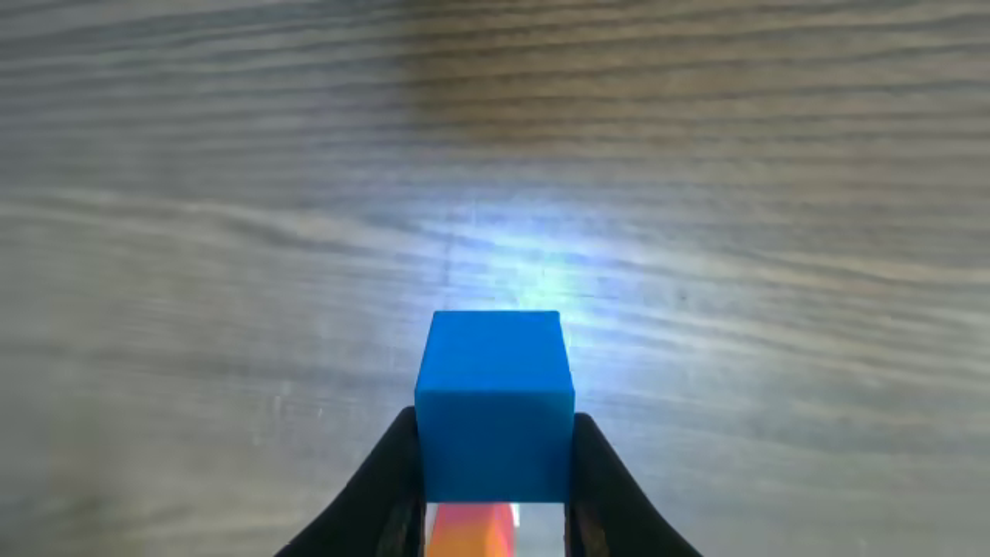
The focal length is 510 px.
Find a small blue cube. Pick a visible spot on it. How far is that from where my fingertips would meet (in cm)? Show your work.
Where the fingertips would meet: at (494, 439), depth: about 9.9 cm
Small blue cube: at (492, 386), depth: about 8.1 cm
Ahead = object depth - fingertip depth = 8.1 - 9.9 = -1.8 cm
Right of the fingertips: about 0.0 cm
Down from the fingertips: about -1.4 cm
Straight-line distance = sqrt(ahead^2 + right^2 + down^2) = sqrt((-1.8)^2 + 0.0^2 + (-1.4)^2) = 2.3 cm
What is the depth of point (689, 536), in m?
0.249
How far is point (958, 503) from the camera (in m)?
0.234
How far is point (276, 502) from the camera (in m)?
0.259
